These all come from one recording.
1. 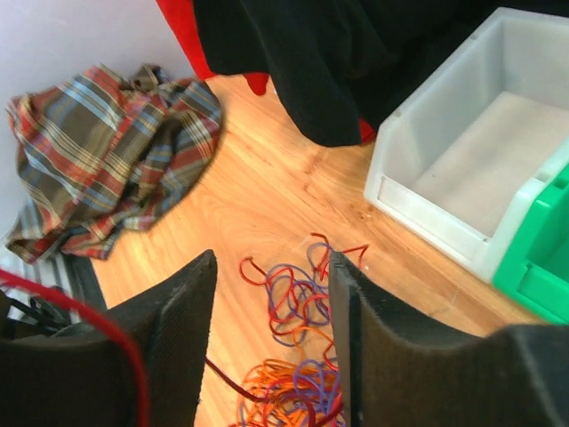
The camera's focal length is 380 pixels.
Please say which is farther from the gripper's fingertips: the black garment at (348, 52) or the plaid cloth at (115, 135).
the plaid cloth
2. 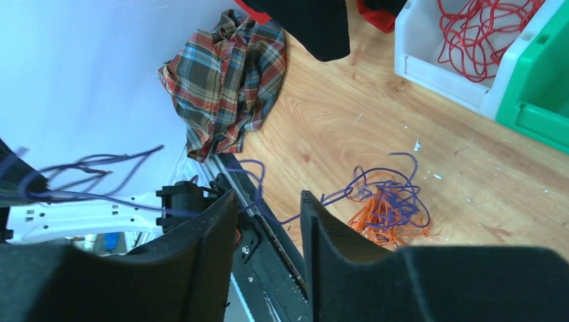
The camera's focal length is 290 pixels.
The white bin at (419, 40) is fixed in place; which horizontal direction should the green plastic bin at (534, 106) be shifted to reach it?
left
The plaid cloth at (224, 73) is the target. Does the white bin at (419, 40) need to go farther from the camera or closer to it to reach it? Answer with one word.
farther
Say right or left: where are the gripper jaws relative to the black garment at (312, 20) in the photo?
left
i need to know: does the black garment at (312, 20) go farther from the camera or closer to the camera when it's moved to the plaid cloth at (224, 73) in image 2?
farther
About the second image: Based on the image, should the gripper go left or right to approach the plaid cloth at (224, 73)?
left
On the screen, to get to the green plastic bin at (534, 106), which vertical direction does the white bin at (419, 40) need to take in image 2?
down
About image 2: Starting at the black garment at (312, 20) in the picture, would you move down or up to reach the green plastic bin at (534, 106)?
down
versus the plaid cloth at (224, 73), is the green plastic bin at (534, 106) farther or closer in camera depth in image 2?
closer
